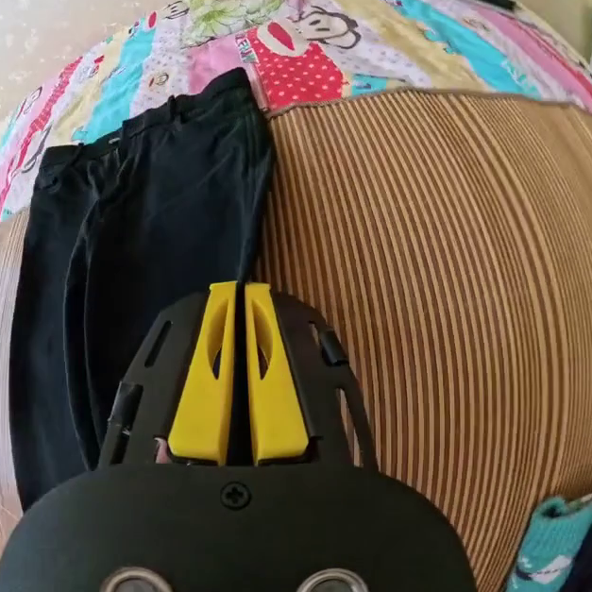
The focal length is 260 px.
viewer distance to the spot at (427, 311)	17.4 centimetres
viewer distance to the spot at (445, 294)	17.5 centimetres
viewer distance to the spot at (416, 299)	17.7 centimetres
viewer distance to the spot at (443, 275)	17.9 centimetres
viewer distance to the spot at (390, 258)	18.5 centimetres
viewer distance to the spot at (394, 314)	17.6 centimetres
